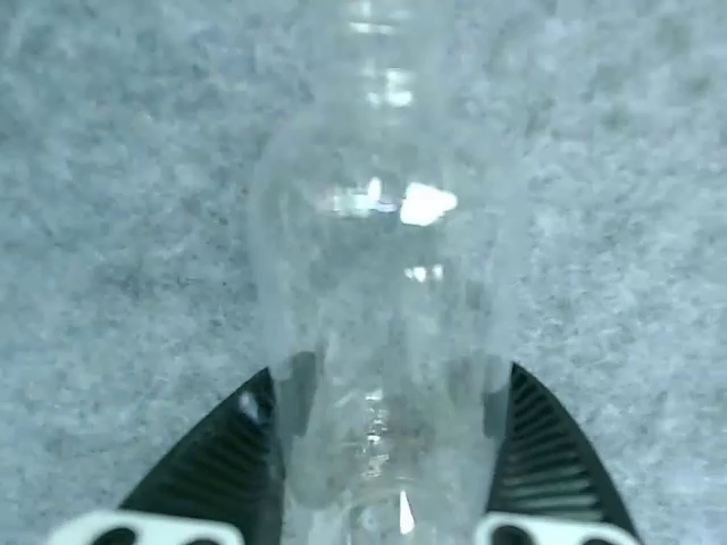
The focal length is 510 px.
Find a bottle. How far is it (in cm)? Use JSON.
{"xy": [384, 215], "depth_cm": 10.2}
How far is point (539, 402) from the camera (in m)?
0.103
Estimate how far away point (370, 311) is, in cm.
11.0
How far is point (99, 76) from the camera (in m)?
0.101
